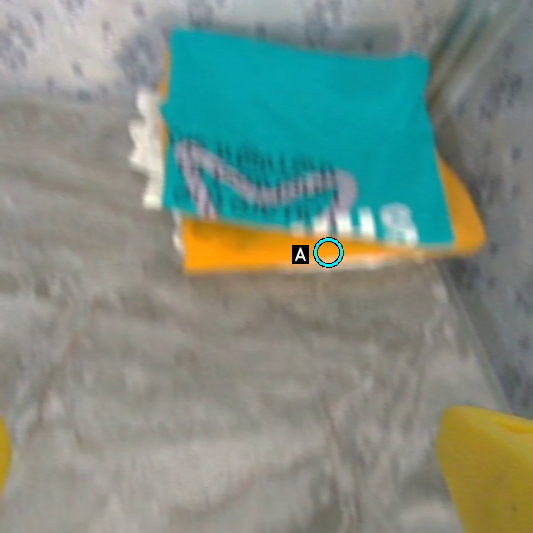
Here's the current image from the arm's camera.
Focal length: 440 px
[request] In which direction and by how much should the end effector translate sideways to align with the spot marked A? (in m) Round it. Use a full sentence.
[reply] The horizontal offset in the image from the tool tip to the spot marked A is 0.08 m to the right.
